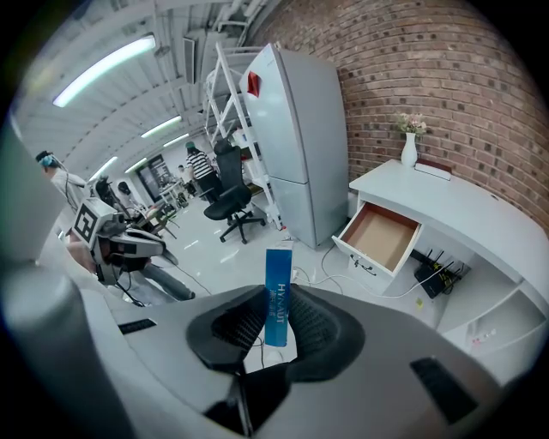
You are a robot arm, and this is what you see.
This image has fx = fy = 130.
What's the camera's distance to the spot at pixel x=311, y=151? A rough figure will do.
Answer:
0.8 meters.
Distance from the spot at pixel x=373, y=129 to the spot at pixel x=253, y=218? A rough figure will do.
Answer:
1.9 meters.
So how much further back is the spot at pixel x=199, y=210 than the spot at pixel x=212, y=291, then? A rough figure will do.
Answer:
2.0 meters.
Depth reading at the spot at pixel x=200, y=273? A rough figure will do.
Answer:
1.4 meters.
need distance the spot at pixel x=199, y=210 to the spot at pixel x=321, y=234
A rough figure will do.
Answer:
3.2 meters.
